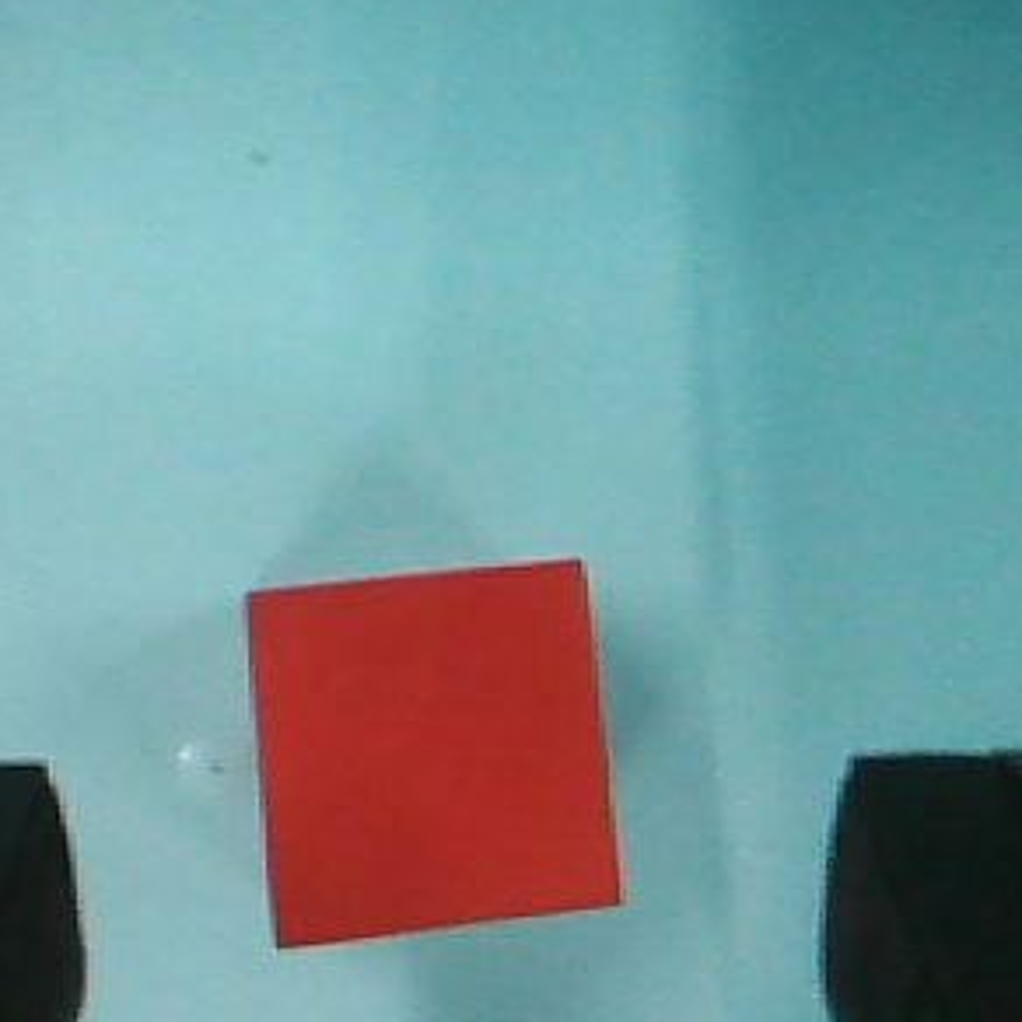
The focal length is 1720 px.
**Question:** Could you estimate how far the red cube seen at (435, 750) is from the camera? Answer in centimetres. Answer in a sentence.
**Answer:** Along the camera's viewing axis, the red cube seen at (435, 750) is 17.2 centimetres out.

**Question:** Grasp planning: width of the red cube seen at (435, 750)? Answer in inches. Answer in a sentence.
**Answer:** The breadth of the red cube seen at (435, 750) is about 1.4 inches.

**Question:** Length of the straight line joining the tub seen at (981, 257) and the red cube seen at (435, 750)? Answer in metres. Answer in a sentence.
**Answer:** The 3D distance between the tub seen at (981, 257) and the red cube seen at (435, 750) comes to 0.111 metres.

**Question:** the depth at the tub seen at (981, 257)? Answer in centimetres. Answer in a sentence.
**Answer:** The z-distance from the camera to the tub seen at (981, 257) is 23.4 centimetres.

